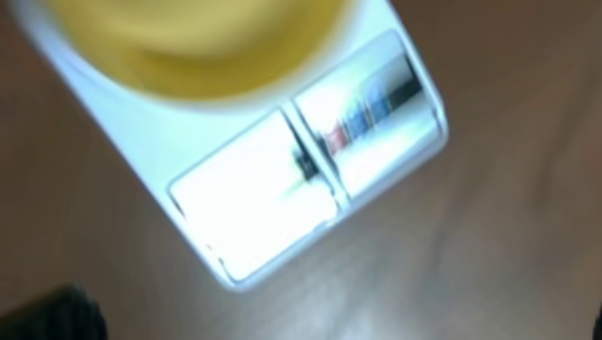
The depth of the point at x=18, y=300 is 26.8 cm.
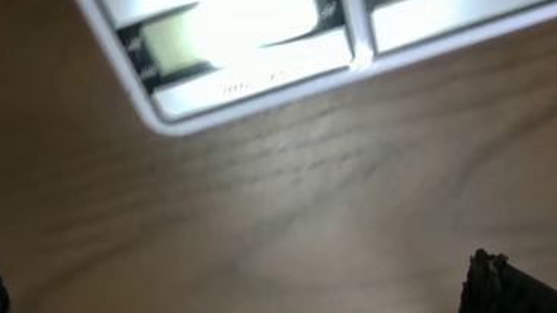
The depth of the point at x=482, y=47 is 18.0 cm.
